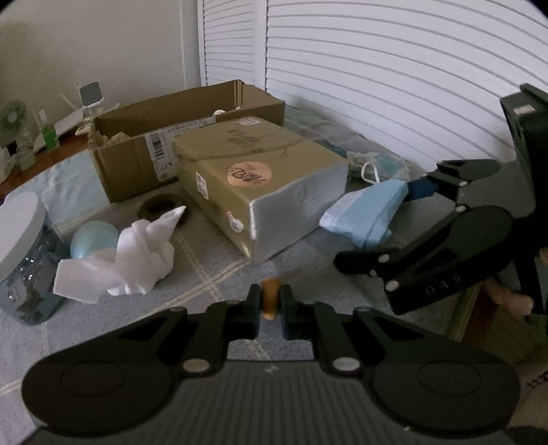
### Is the pale blue ball seen at (92, 238) more in the foreground than point (422, 159)? (yes/no)
Yes.

### Point to an open cardboard box, then give the depth in centimeters.
(129, 165), 22.0 cm

### I need the actual distance from point (87, 274) to point (208, 258), not the on-screen one. Tell me briefly.
Measured point to point, point (87, 274) and point (208, 258) are 9.3 cm apart.

